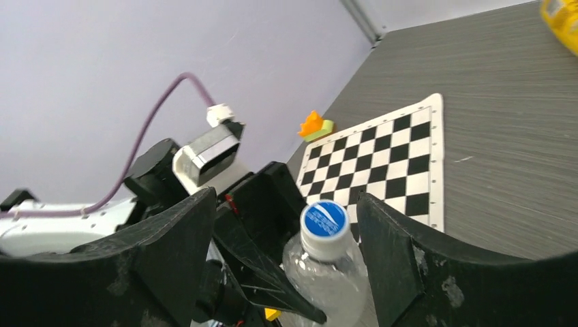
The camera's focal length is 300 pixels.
**Question:** Please determine the vector pointing from the gripper's fingertips to the bottle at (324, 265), with components in centimetres along the camera axes (x right, y up, z backward).
**Answer:** (2.6, -5.1, -4.9)

